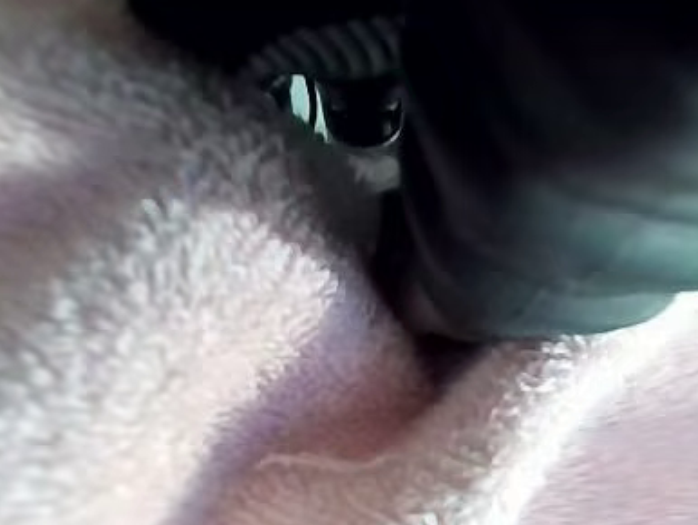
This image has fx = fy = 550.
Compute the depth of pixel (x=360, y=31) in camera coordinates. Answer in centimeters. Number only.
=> 8
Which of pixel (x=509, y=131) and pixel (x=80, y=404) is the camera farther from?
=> pixel (x=80, y=404)
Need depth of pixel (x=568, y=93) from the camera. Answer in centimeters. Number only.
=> 6
